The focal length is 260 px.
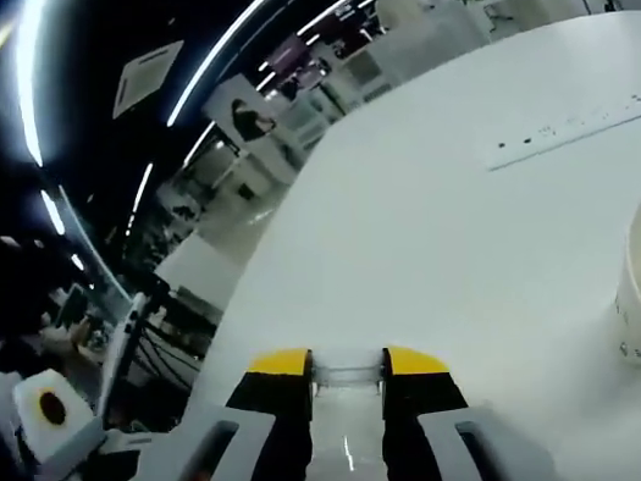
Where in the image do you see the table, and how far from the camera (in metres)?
(425, 228), 0.248 metres

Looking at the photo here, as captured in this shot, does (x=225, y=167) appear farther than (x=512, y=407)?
Yes

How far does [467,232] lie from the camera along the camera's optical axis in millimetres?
206

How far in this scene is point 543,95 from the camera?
21.6 centimetres

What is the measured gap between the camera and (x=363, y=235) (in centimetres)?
31.7

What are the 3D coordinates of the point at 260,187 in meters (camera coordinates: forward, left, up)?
(4.085, 0.984, 0.859)

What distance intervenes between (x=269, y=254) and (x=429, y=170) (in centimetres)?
31.8

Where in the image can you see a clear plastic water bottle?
[343,460]

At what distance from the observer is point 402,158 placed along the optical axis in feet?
1.233

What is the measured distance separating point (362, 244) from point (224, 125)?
4.978 meters

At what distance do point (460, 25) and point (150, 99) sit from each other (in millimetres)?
4280

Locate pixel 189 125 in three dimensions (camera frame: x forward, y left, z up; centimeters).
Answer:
(416.1, 256.2, 217.6)

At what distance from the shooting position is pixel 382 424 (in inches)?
5.81

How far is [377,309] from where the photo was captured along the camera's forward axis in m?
0.226

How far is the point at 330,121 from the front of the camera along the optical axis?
2.694 meters

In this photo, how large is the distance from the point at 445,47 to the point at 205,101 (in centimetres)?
470.4

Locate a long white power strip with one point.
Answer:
(573,137)

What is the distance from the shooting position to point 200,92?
392.0cm

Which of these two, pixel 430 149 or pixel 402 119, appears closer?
pixel 430 149

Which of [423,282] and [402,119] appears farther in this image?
[402,119]
